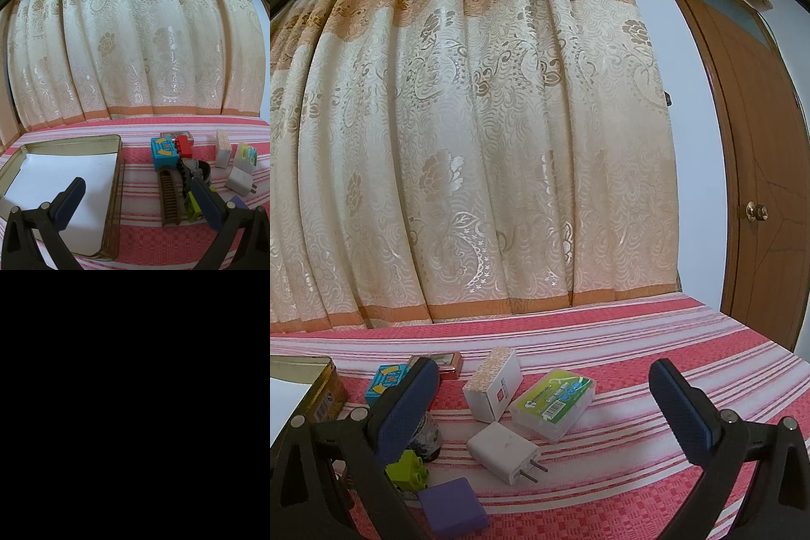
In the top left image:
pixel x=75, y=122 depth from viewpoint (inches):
18
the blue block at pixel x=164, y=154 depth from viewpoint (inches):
8
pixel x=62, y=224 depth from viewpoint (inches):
2
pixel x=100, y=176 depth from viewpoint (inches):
8
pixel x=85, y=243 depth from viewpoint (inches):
4
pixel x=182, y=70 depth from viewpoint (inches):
14
